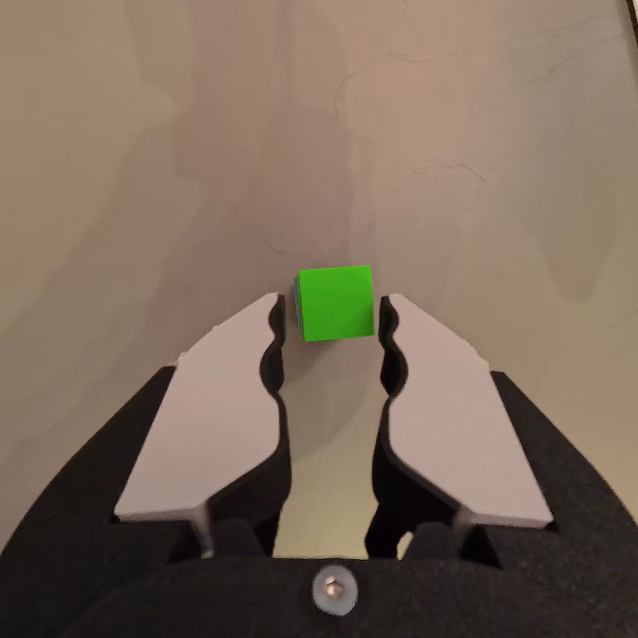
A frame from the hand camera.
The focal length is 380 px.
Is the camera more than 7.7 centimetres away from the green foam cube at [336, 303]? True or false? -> True
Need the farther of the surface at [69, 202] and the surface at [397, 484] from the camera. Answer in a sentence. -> The surface at [69, 202] is the more distant one.
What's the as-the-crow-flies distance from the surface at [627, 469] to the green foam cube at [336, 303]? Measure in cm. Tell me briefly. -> ~22.1 centimetres
